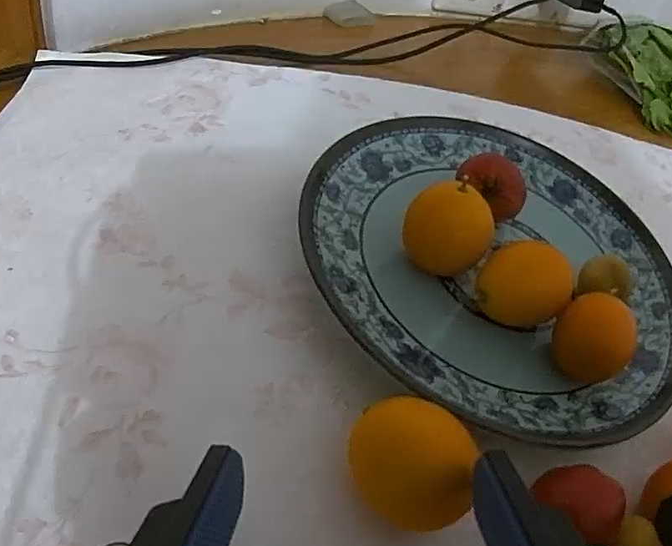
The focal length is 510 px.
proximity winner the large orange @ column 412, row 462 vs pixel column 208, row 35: The large orange @ column 412, row 462
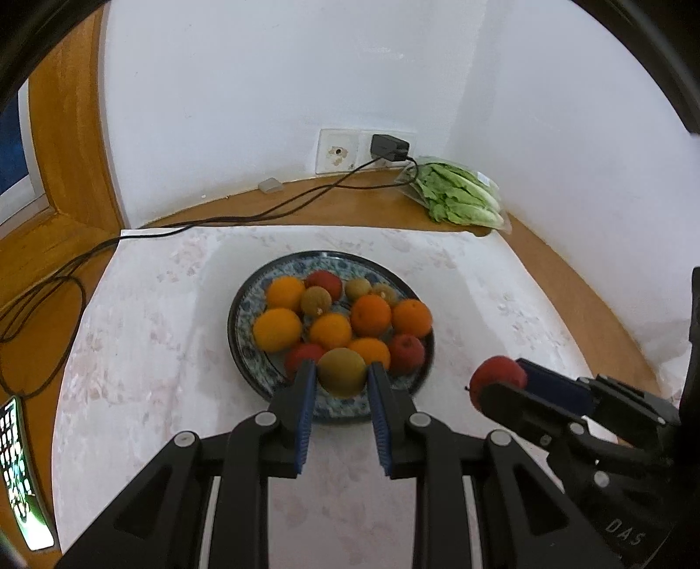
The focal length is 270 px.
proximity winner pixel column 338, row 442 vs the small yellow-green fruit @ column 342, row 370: The small yellow-green fruit @ column 342, row 370
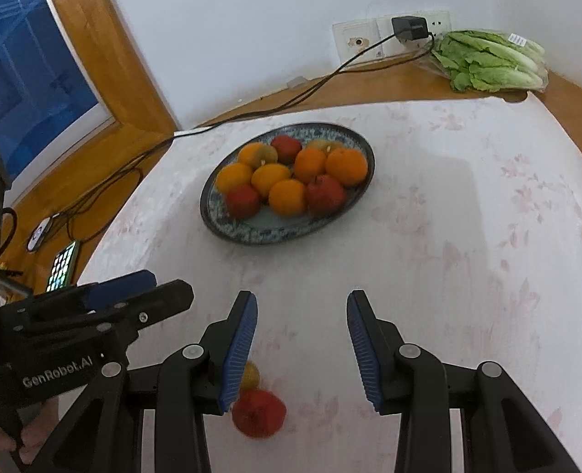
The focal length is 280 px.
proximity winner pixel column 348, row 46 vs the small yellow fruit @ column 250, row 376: The small yellow fruit @ column 250, row 376
